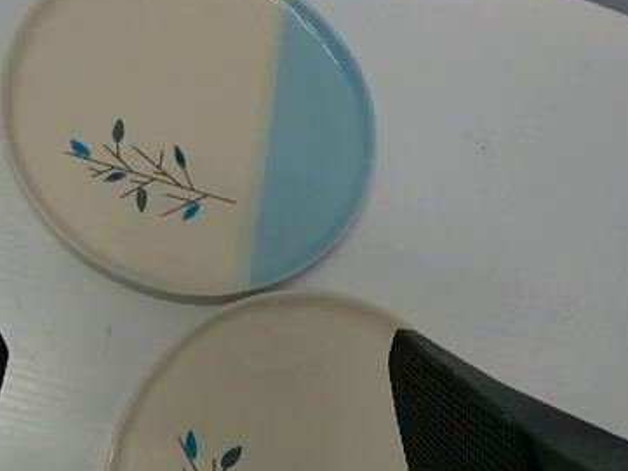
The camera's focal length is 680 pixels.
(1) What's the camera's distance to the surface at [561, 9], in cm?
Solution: 50.8 centimeters.
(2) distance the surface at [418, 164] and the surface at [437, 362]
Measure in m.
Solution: 0.308 meters.
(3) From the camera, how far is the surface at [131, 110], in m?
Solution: 0.363 meters.
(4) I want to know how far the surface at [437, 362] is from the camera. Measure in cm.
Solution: 12.4 centimeters.
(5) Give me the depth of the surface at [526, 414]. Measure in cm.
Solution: 9.9 centimeters.
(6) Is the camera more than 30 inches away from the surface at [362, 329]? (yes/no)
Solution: No.
